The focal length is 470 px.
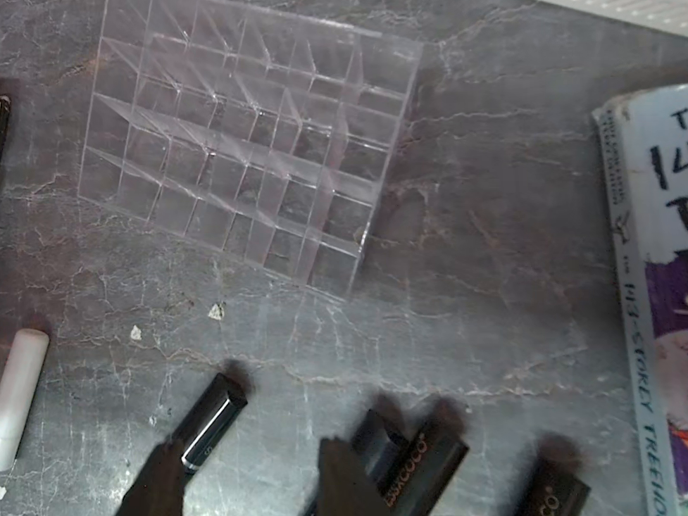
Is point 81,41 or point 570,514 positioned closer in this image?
point 570,514

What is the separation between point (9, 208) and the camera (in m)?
0.262

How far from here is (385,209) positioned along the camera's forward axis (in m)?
0.249

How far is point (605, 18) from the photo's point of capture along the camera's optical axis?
25.0 cm

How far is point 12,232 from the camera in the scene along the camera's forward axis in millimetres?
261

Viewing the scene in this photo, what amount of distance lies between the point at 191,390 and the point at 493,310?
0.502ft

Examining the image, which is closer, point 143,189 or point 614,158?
point 614,158

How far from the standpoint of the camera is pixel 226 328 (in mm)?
248

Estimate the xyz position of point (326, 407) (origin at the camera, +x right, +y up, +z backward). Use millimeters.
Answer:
(-11, -67, -242)

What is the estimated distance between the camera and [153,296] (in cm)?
25.2

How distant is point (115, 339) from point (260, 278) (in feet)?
0.293

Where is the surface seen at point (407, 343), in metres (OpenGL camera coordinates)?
(0.027, -0.037, -0.243)

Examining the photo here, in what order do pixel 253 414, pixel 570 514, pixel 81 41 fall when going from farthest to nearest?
1. pixel 81 41
2. pixel 253 414
3. pixel 570 514

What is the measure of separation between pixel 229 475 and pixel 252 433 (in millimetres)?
22

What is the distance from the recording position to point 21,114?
26.7cm

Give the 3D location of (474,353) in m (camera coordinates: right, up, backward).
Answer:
(0.056, -0.039, -0.241)

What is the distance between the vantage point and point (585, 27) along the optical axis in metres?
0.250

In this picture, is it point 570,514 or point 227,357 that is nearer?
point 570,514

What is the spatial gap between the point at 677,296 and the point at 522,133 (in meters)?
0.086

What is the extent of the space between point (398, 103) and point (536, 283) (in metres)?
0.102

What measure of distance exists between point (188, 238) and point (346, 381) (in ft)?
0.354

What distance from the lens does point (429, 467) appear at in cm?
22.1

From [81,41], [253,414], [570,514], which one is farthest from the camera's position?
[81,41]
